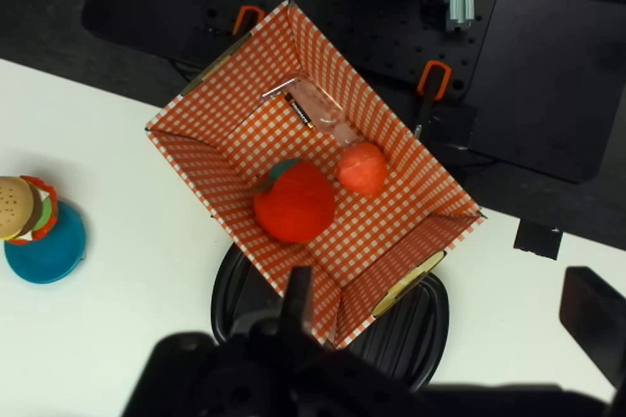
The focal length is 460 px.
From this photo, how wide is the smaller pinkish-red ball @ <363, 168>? 4.9 cm
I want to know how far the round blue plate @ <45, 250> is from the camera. 54.0 cm
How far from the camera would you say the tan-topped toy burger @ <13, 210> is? 49.1 cm
